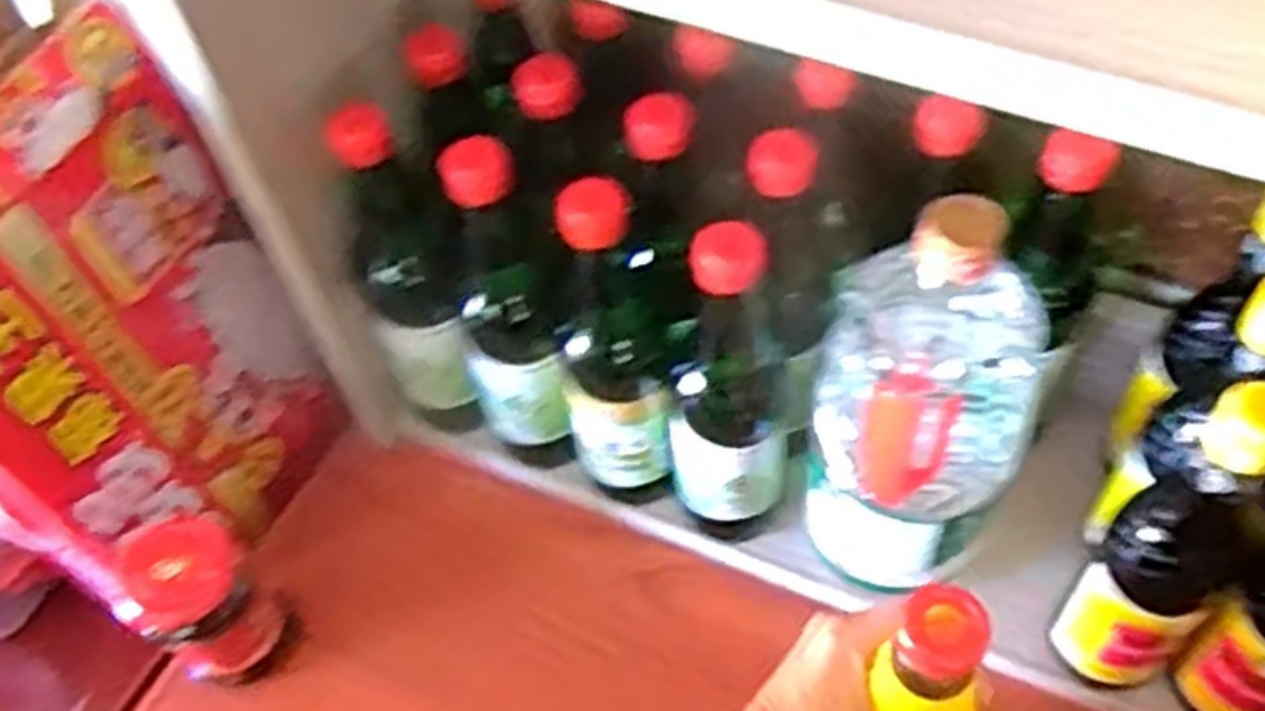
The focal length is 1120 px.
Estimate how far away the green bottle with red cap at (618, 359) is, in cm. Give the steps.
Edges: (603, 176), (620, 500)
Physical size ≈ 18.8 cm
Size in the image = √((620 − 603)² + (500 − 176)²) = 324 px
Distance = focal length × physical size ÷ size in the image = 1120 × 18.8 ÷ 324 = 65.0 cm
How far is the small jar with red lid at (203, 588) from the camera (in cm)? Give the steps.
Edges: (141, 525), (256, 676)
Physical size ≈ 11.5 cm
Size in the image = √((256 − 141)² + (676 − 525)²) = 190 px
Distance = focal length × physical size ÷ size in the image = 1120 × 11.5 ÷ 190 = 67.8 cm
